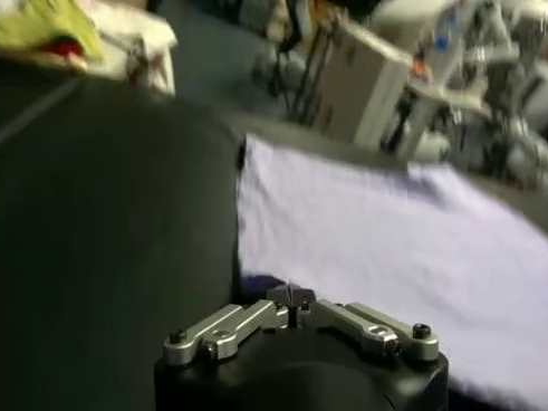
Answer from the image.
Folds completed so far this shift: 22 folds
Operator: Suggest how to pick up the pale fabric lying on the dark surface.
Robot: Pinch an edge or corner and lift gently.
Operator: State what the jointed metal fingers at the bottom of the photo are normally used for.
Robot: Gripping and holding objects.
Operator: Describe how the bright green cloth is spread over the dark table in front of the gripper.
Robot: The cloth spread on the dark table in front of the gripper is pale lavender-white, not bright green.
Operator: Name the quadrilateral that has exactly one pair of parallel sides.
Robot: A trapezoid (trapezium).
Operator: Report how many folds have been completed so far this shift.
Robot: 22 folds
Operator: Any idea how far the spot at pixel (419, 246) is from the spot at pixel (82, 51)?
Robot: around 62.6 cm
